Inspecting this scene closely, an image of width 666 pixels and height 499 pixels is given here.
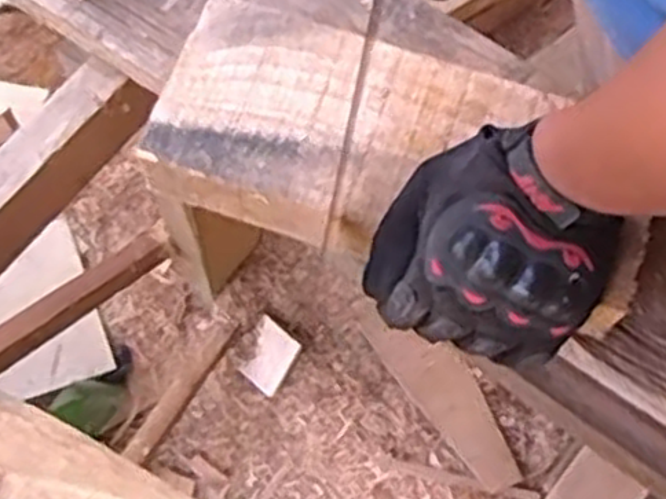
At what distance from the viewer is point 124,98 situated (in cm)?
66.8

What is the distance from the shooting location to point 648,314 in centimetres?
58.2

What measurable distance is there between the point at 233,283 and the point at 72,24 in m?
0.624

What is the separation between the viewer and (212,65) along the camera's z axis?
55.7cm

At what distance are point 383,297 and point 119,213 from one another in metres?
0.821

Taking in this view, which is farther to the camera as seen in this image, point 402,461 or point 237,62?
point 402,461

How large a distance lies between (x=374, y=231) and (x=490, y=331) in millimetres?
84

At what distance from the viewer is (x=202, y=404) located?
1300 mm

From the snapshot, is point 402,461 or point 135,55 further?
point 402,461

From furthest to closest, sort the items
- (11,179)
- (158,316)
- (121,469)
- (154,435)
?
(158,316) → (154,435) → (11,179) → (121,469)

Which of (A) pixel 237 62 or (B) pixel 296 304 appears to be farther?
(B) pixel 296 304

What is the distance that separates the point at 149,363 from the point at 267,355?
0.191 metres

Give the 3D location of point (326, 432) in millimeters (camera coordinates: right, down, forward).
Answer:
(-8, 239, 1233)

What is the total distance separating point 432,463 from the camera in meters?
1.207

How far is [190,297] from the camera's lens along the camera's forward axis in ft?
4.228

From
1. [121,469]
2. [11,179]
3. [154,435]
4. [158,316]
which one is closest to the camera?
[121,469]

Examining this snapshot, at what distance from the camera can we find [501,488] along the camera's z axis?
3.908ft

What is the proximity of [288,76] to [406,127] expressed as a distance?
7.7cm

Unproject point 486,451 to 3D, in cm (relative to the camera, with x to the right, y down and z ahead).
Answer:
(19.6, 25.9, 121.7)

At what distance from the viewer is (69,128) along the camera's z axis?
639 millimetres

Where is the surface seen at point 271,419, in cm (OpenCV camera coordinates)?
(-8.3, 22.9, 126.7)

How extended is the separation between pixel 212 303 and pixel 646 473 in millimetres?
685

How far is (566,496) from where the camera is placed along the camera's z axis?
1.111 meters
